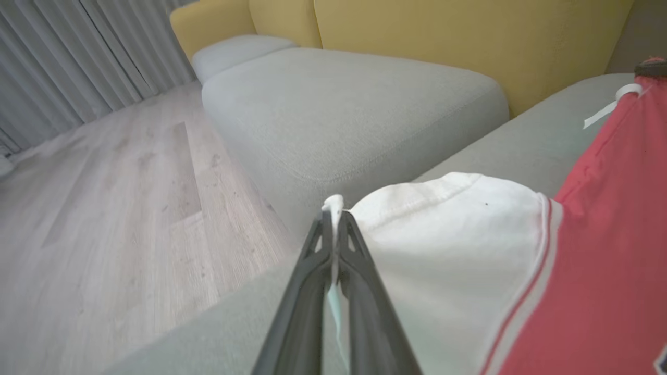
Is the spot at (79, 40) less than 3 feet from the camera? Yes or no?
No
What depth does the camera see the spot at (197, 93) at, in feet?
7.8
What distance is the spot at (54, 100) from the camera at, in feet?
7.7
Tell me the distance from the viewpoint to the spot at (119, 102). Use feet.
8.6
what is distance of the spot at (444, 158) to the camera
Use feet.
1.6
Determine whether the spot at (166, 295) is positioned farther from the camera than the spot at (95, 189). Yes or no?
No
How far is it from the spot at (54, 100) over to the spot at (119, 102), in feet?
1.8
